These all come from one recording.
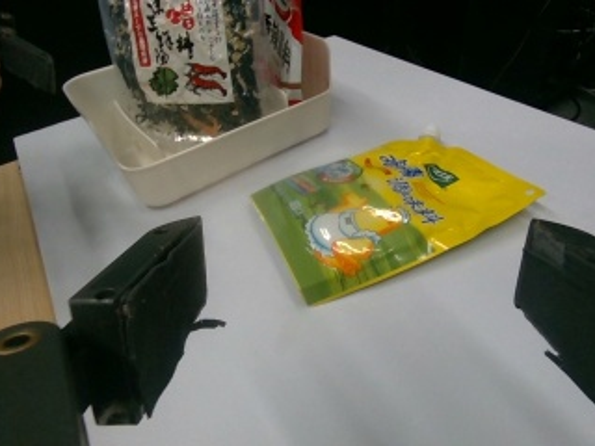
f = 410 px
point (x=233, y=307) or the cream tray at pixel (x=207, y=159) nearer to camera point (x=233, y=307)
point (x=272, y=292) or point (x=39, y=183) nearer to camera point (x=272, y=292)
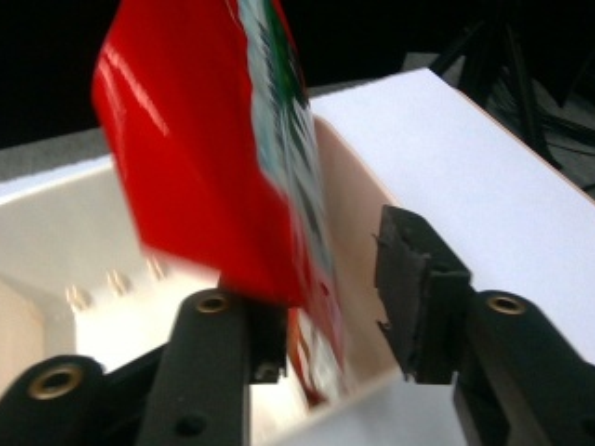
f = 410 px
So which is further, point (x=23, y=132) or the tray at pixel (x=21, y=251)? point (x=23, y=132)
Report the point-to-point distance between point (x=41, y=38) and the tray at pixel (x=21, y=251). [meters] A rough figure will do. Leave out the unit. 1.05
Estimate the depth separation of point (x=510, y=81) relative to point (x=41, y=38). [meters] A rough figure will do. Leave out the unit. 0.23
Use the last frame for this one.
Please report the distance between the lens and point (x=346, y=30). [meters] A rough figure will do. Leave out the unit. 1.19
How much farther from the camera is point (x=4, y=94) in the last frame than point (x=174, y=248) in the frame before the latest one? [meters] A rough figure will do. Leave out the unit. 0.99
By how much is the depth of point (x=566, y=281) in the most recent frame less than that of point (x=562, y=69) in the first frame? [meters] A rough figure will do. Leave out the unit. 1.29
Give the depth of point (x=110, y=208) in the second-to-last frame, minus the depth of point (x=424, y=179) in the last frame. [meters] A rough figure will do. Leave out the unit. 0.08
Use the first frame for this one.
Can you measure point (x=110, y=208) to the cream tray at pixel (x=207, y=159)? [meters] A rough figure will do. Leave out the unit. 0.11
